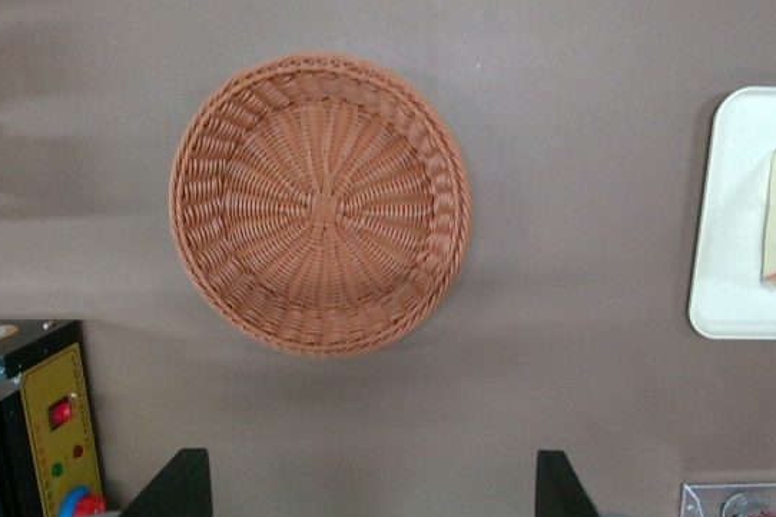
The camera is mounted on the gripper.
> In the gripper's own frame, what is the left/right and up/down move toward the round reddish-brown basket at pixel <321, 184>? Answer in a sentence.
The alignment correction needed for the round reddish-brown basket at pixel <321, 184> in the tool frame is 3 inches left and 3 inches up.
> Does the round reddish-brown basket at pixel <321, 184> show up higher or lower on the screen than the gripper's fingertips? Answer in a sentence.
The round reddish-brown basket at pixel <321, 184> is higher in the photo.
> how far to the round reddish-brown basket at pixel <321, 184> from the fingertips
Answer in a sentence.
Right now, the round reddish-brown basket at pixel <321, 184> is 17 inches from the gripper tips.
